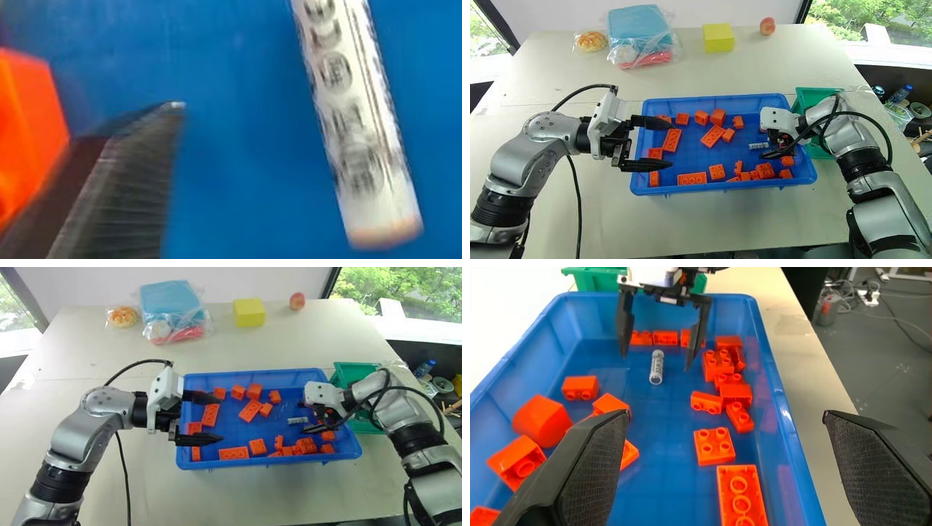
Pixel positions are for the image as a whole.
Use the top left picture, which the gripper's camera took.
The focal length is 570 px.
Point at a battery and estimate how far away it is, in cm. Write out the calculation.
Pixel: (352, 108)
Edges: (318, 117), (390, 98)
Span in the image = sqrt((390 - 318)^2 + (117 - 98)^2) = 74 px
True span: about 1.5 cm
Depth = focal length * true span / span in the image = 570 * 1.5 / 74 = 11.6 cm
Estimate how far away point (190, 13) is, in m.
0.127
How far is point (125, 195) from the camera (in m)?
0.076
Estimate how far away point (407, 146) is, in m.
0.125
